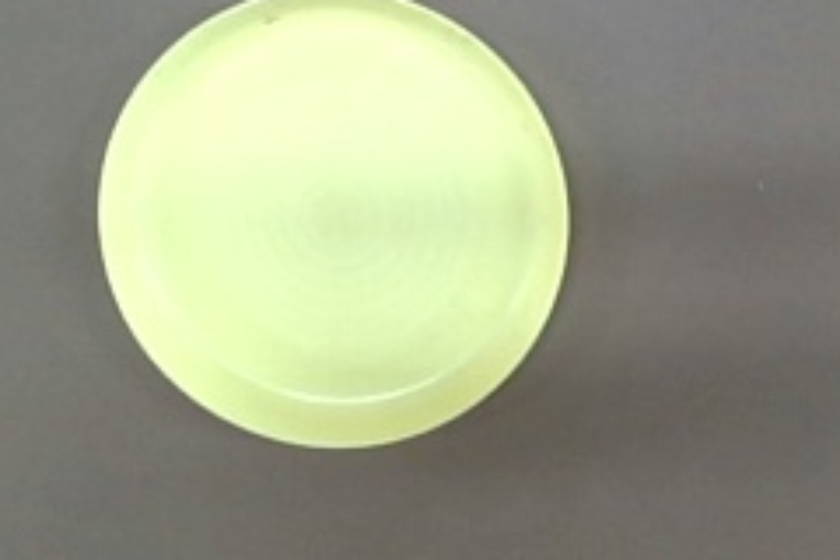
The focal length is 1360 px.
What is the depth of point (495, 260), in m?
0.55
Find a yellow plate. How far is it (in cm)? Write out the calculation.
Location: (337, 215)
Opposite edges: (99, 217), (568, 217)
Apparent size = 568 − 99 = 469 px
True size ≈ 18.8 cm
Depth = focal length × true size / apparent size = 1360 × 18.8 / 469 = 54.5 cm
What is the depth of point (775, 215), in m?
0.55
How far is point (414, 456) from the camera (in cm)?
57.2
